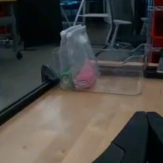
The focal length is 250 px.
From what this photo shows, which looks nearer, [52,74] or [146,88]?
[146,88]

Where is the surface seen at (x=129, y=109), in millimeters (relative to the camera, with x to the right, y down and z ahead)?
(107, 63, 542)

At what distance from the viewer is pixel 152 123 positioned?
89 millimetres

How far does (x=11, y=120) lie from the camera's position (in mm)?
542

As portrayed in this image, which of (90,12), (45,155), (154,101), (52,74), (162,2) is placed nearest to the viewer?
(45,155)

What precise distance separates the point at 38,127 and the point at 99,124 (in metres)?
0.118

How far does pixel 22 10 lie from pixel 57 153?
14.058 feet

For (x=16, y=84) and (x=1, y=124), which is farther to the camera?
(x=16, y=84)

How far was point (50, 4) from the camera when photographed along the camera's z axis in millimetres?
4681

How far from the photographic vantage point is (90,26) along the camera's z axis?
510.2cm

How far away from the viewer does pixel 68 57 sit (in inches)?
25.48

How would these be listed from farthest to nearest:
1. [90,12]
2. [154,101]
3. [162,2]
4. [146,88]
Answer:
[90,12], [162,2], [146,88], [154,101]

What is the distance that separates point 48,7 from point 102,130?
4.491m

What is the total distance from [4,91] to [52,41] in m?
2.198

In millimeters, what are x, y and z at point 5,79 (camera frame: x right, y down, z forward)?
(-907, -18, 3206)

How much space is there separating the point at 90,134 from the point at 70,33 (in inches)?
11.13

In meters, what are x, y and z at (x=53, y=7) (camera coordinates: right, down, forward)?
(-0.504, -1.373, 4.737)

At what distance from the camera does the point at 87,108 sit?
564mm

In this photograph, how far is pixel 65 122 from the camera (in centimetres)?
51.4

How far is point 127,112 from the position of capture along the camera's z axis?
1.743 feet

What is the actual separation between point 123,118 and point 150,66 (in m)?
0.359

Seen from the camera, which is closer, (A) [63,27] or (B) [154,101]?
(B) [154,101]

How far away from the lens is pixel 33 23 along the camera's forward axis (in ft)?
14.916
